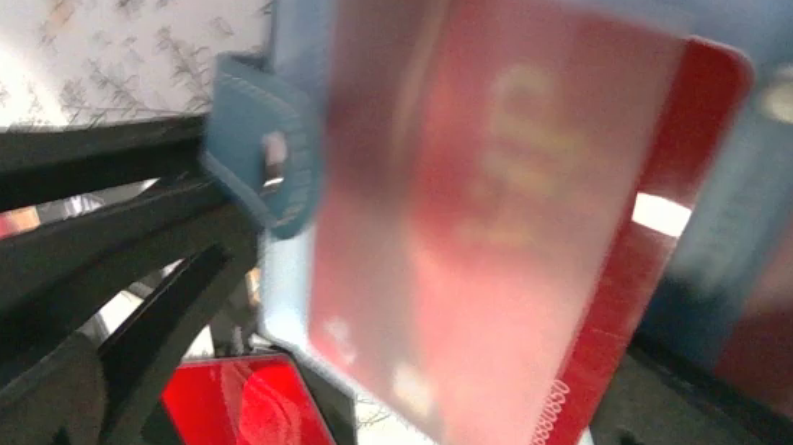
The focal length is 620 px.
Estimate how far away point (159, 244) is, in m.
0.104
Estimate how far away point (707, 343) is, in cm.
7.6
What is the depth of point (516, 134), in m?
0.079
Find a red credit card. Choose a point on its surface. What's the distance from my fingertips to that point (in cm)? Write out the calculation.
Where the fingertips would meet: pixel (349, 362), depth ≈ 9.5 cm
Red credit card: pixel (526, 115), depth ≈ 7.7 cm
Forward = object depth - fingertip depth = 7.7 - 9.5 = -1.8 cm
Right of the fingertips ≈ 2.2 cm
Down from the fingertips ≈ -3.7 cm
Distance = √(forward² + right² + down²) = √((-1.8)² + 2.2² + (-3.7)²) = 4.7 cm
